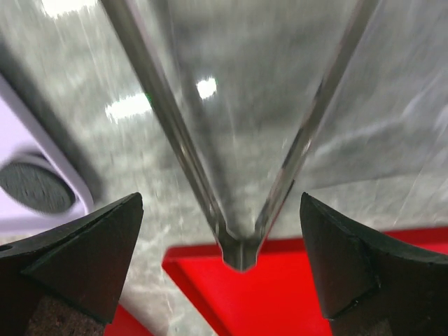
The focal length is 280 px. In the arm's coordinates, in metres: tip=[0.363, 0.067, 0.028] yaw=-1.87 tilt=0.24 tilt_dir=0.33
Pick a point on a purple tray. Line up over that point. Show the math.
Purple tray: pixel (17, 118)
Where the gripper would land: (224, 180)
Error right in the image ≈ -0.099 m
Error up in the image ≈ 0.043 m
Image right, in the arm's axes = (cos(yaw), sin(yaw)) = (cos(-1.87), sin(-1.87)) = (-0.295, -0.956)
Image up, in the arm's axes = (-sin(yaw), cos(yaw)) = (0.956, -0.295)
Move = error right · image right + error up · image up = -0.099 · (-0.295, -0.956) + 0.043 · (0.956, -0.295) = (0.070, 0.082) m
Target = tip + move = (0.363, 0.067) + (0.070, 0.082) = (0.433, 0.149) m
Distance to move = √(0.070² + 0.082²) = 0.108 m
Lined up already (within 0.02 m)? 0.108 ≥ 0.02, so no
